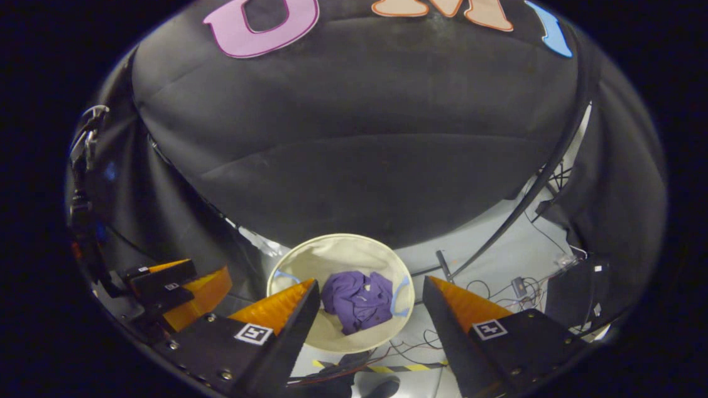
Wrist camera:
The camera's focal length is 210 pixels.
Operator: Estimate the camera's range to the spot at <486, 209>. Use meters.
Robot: 0.702 meters
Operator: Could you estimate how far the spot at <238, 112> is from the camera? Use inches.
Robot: 15.6 inches
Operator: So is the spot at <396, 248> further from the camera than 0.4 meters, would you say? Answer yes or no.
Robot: yes
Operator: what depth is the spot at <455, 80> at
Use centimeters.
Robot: 32.7 centimeters
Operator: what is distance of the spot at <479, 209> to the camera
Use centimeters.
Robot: 70.3 centimeters
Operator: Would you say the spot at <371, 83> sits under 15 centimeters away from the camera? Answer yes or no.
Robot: no
